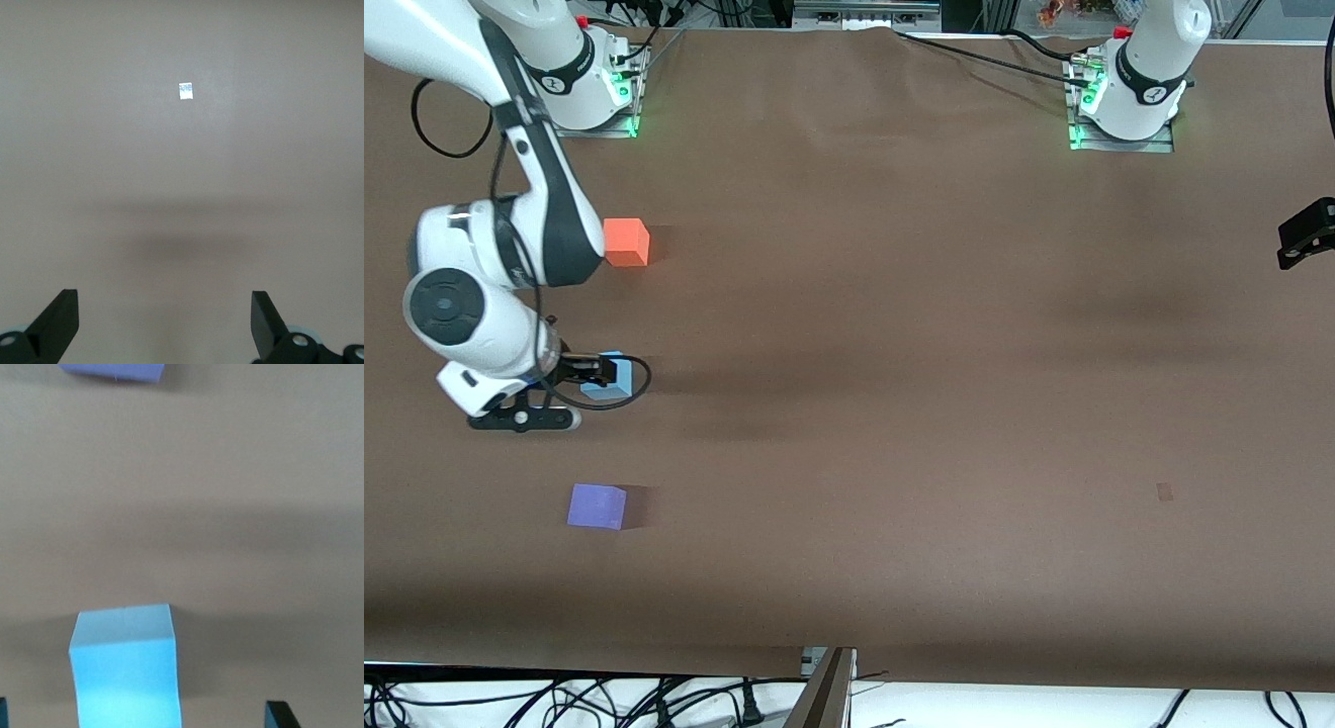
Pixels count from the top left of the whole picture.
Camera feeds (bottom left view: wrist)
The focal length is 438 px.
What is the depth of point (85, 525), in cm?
28.6
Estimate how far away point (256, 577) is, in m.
0.30
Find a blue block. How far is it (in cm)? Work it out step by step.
Pixel: (126, 668)
Edges: (73, 678), (176, 668)
Size in pixels = √((176 − 73)² + (678 − 668)²) = 103 px
Physical size ≈ 5.8 cm
Depth = focal length × physical size / size in pixels = 438 × 5.8 / 103 = 24.7 cm
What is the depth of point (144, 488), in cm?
28.4
